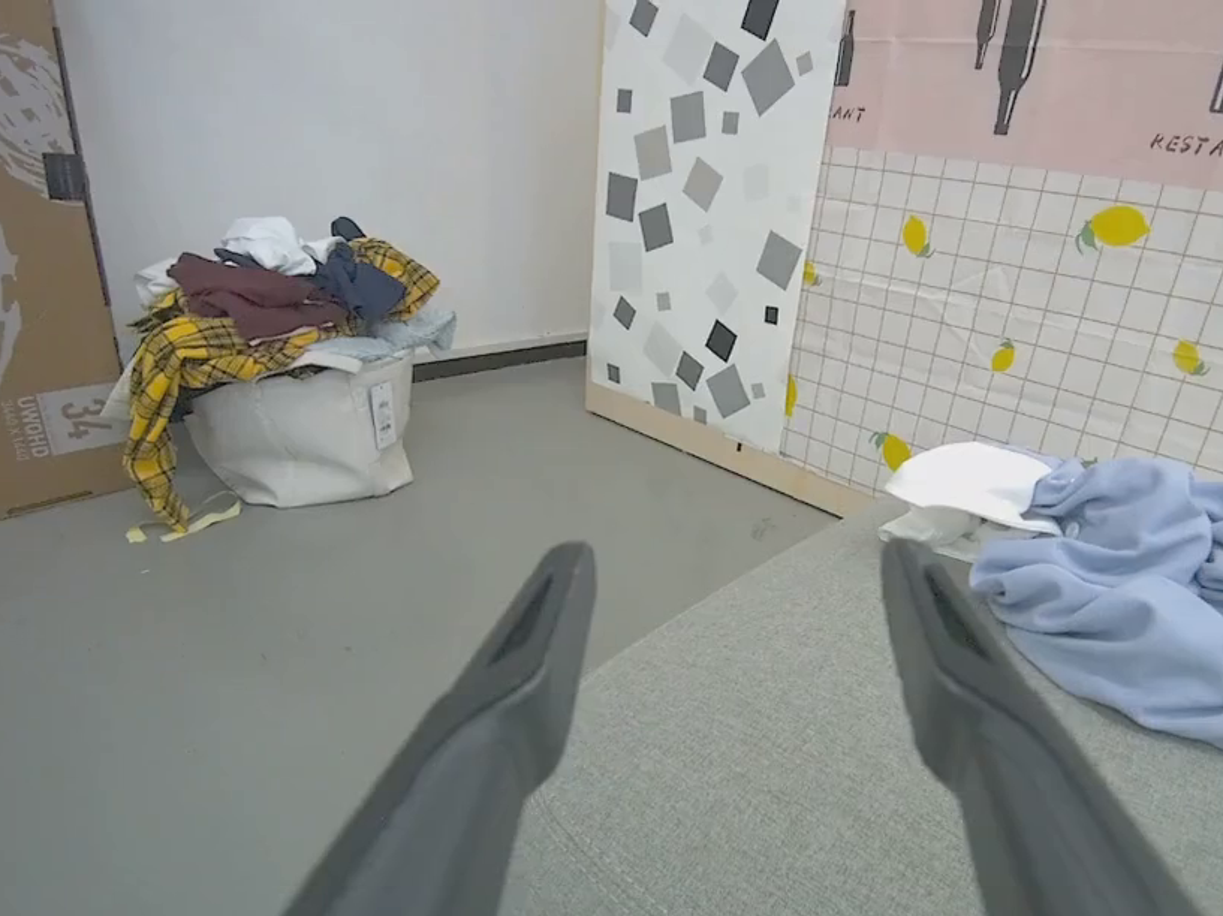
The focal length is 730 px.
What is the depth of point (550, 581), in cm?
10.1
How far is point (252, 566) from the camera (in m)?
1.074
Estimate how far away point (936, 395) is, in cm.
116.5
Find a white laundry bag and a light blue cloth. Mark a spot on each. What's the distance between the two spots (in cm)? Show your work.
White laundry bag: at (295, 436), depth ~ 115.8 cm
Light blue cloth: at (1166, 608), depth ~ 33.7 cm
Difference across the image ~ 89.3 cm
Depth difference = 115.8 - 33.7 = 82.1 cm
Distance = sqrt(difference across the image**2 + depth difference**2) = sqrt(89.3**2 + 82.1**2) = 121.3 cm
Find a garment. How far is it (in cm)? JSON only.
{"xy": [268, 301], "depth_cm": 104.2}
